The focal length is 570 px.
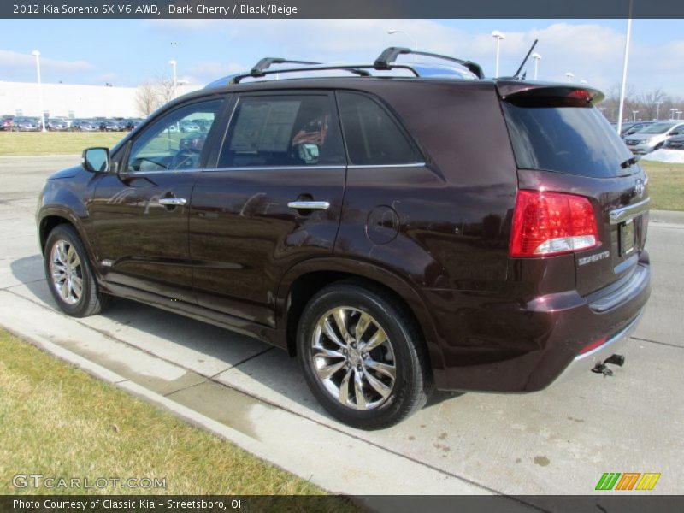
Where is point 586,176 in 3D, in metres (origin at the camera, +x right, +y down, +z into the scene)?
(1.20, -0.39, 2.82)

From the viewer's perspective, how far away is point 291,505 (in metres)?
2.50

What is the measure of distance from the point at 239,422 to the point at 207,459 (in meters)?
0.56

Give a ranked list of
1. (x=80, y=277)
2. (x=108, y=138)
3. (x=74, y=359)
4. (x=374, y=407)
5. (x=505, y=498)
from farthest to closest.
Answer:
(x=108, y=138), (x=80, y=277), (x=74, y=359), (x=374, y=407), (x=505, y=498)

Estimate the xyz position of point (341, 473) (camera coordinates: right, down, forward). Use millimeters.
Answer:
(-2, 1068, 2828)

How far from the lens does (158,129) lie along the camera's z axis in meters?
4.33

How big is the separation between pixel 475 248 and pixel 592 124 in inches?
47.6

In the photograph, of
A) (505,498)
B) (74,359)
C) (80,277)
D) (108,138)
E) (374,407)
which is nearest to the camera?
(505,498)

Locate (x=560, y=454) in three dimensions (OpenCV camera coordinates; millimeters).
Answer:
(1146, 1039, 3012)

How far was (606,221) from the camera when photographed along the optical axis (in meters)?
2.83

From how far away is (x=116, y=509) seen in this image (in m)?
2.46

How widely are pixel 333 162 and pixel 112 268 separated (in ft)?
7.53

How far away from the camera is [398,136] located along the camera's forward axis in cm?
302

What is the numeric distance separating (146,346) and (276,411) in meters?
1.50

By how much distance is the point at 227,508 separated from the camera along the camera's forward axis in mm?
2479

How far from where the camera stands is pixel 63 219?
5090 mm

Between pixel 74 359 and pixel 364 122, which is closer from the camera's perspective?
pixel 364 122

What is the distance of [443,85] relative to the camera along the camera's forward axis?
295 cm

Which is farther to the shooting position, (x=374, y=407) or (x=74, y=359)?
(x=74, y=359)

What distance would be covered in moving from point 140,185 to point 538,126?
9.17 ft

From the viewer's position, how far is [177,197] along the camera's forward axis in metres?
3.87

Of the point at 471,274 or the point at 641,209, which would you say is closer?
the point at 471,274

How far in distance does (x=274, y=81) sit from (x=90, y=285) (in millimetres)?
2511
